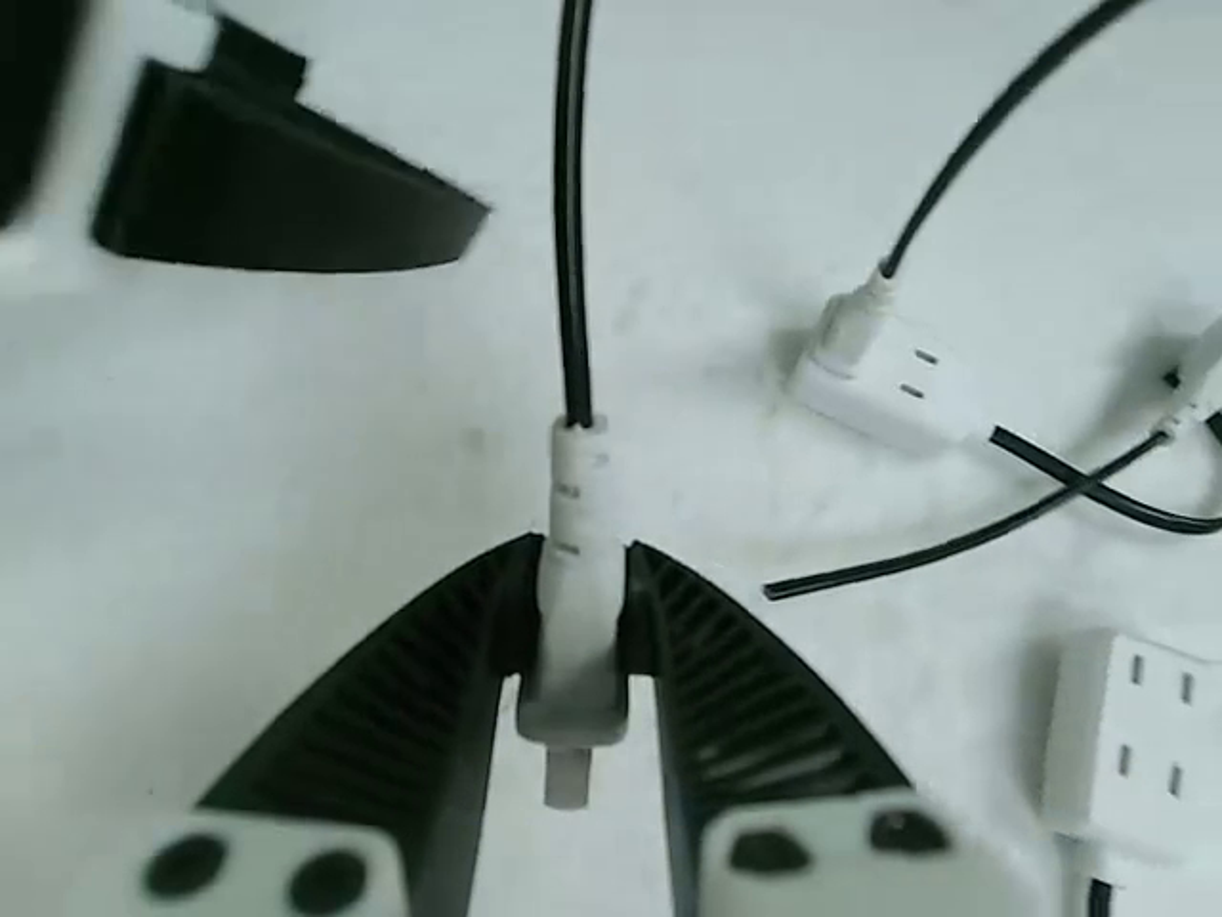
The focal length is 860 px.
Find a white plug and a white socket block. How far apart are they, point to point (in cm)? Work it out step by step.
White plug: pixel (571, 614), depth ~ 12.1 cm
White socket block: pixel (1131, 740), depth ~ 21.5 cm
Offset across the image ~ 14.1 cm
Depth offset = 21.5 - 12.1 = 9.4 cm
Straight-line distance = sqrt(offset across the image**2 + depth offset**2) = sqrt(14.1**2 + 9.4**2) = 16.9 cm
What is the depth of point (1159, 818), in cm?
21.1
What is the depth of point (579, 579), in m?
0.12
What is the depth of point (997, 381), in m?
0.28
